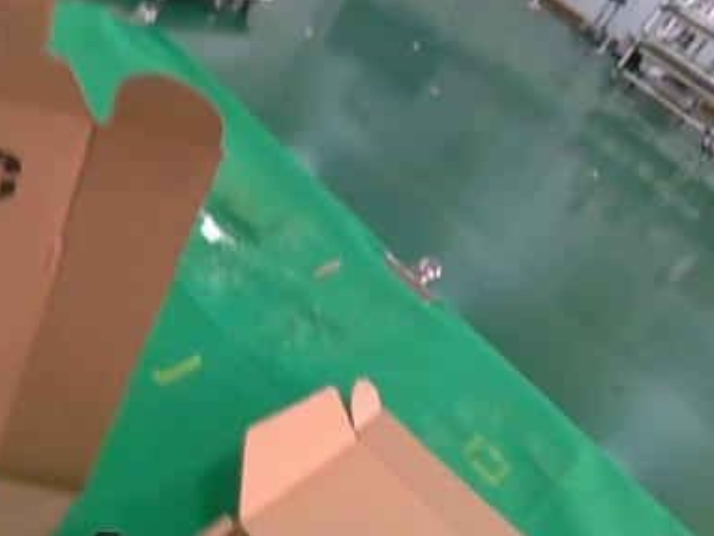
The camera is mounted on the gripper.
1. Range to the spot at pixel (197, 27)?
2.80m
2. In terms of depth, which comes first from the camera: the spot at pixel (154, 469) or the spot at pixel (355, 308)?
the spot at pixel (154, 469)
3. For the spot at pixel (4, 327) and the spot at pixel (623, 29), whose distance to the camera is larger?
the spot at pixel (623, 29)
